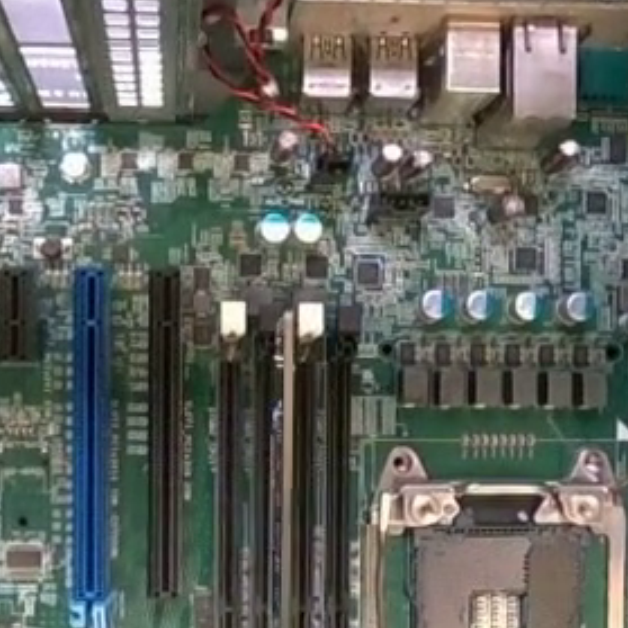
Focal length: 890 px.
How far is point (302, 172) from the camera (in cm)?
25.1
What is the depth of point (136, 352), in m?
0.250
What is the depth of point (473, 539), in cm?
25.2
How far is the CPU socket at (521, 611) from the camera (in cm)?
26.3
